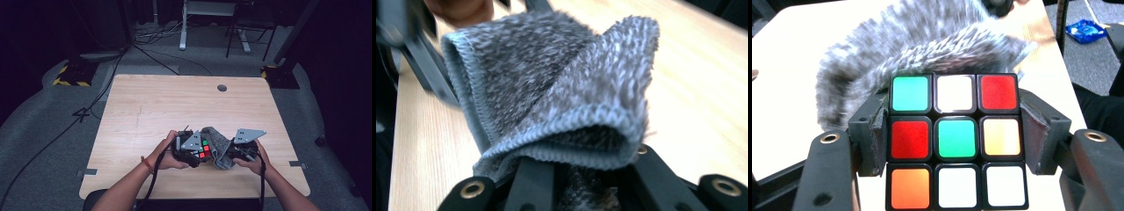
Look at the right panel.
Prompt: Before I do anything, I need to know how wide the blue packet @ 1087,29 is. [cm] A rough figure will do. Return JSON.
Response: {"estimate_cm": 19}

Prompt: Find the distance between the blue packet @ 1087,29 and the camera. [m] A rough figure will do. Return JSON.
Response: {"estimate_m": 1.18}

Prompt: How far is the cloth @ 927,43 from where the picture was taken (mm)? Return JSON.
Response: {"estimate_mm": 114}

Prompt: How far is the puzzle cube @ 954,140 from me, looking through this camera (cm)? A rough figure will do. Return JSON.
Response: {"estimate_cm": 8}

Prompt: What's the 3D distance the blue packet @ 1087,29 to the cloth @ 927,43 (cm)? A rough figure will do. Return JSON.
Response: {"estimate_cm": 149}

